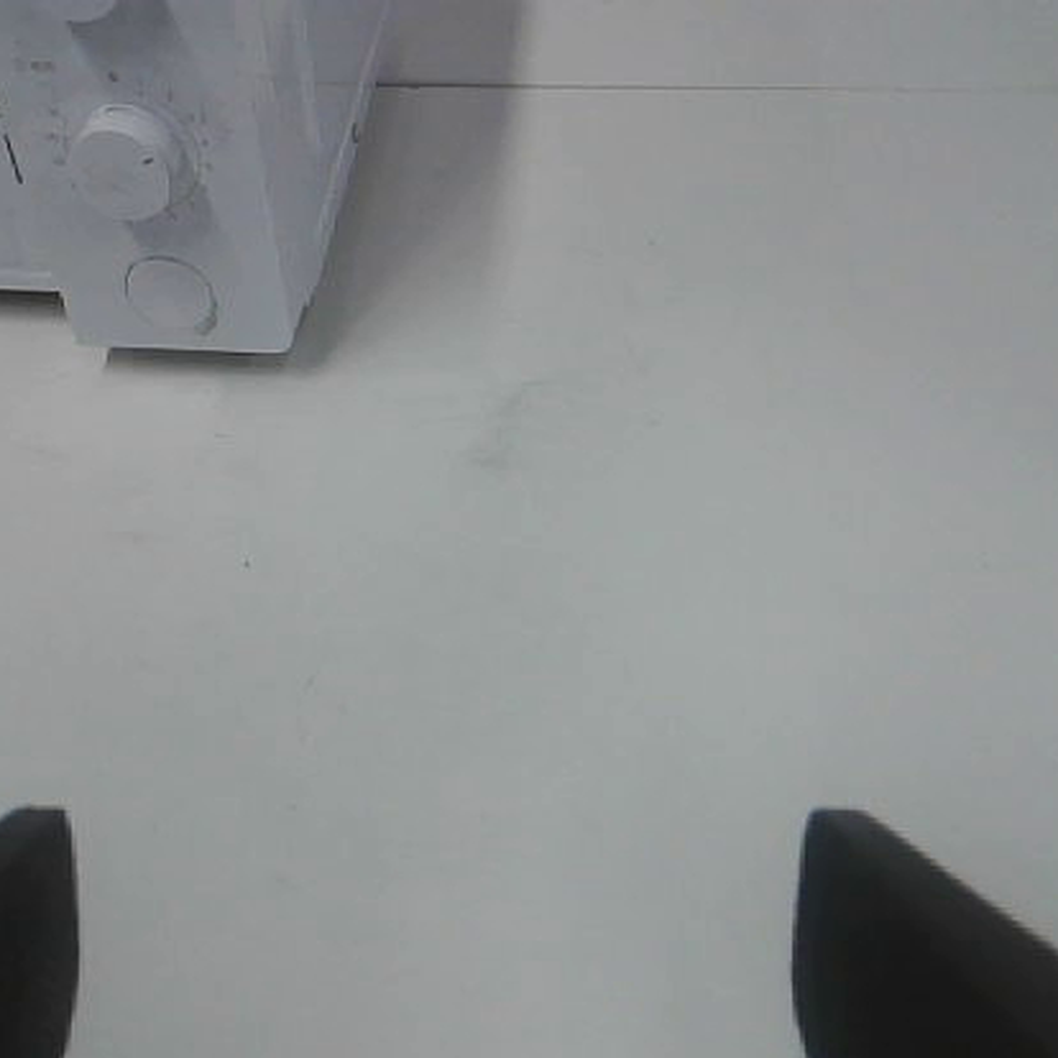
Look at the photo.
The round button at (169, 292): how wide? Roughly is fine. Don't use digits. four centimetres
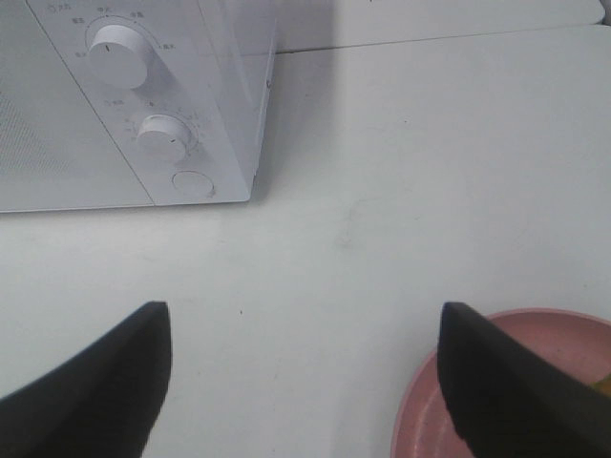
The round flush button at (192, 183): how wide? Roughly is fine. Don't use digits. three centimetres
